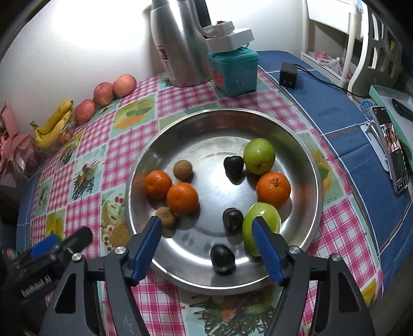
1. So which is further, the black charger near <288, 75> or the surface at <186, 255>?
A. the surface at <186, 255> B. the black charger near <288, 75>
B.
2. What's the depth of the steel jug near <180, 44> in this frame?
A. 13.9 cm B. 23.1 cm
B.
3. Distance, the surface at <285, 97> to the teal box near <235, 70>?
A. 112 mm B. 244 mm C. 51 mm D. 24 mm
A.
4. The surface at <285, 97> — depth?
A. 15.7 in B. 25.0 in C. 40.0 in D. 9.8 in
D.
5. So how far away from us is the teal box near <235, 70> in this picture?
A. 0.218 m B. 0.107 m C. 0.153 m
A.
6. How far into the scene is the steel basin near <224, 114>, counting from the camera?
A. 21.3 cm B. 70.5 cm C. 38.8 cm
A.
